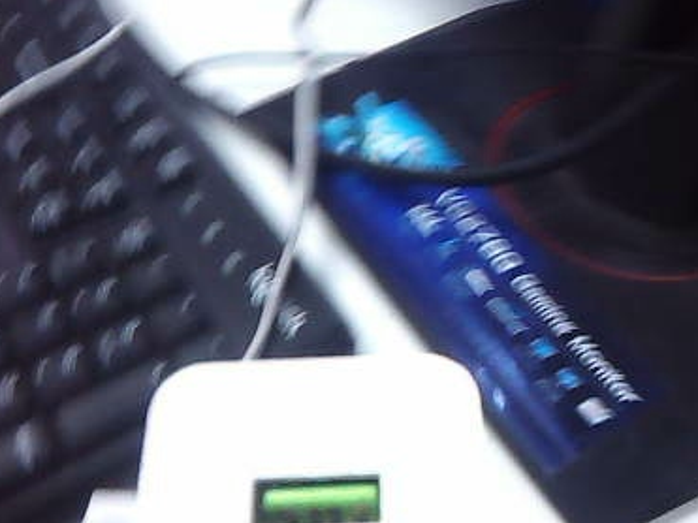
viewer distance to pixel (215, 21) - 44 cm.
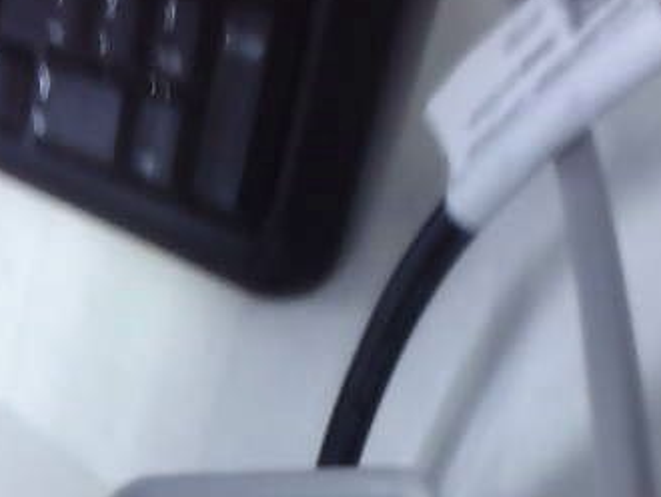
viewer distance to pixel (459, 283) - 15 cm.
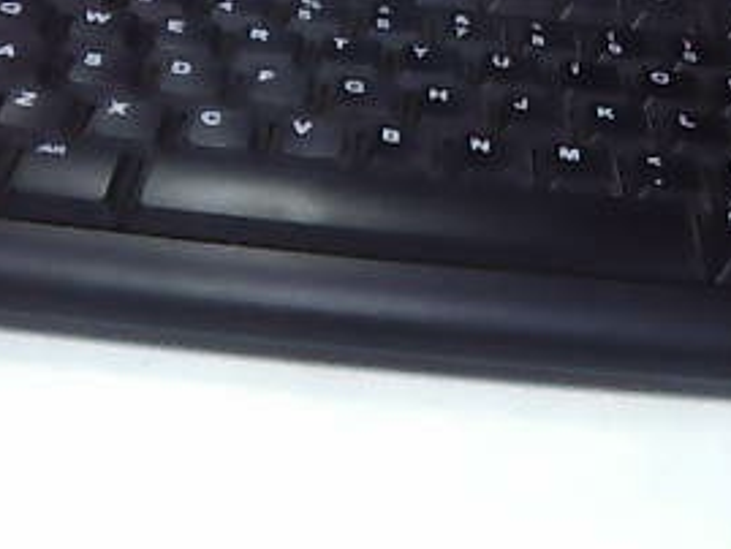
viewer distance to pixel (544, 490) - 22 cm.
